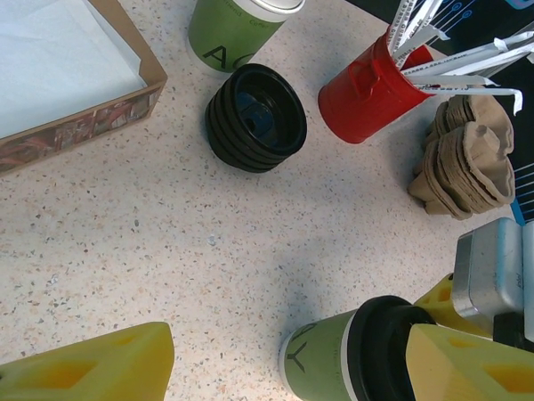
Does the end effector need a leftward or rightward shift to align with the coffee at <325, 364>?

Hmm, right.

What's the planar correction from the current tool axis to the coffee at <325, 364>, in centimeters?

Move 2.5 cm to the right and 13.0 cm down.

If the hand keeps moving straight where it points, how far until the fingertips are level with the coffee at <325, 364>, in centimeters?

9.9 cm from the fingertips.

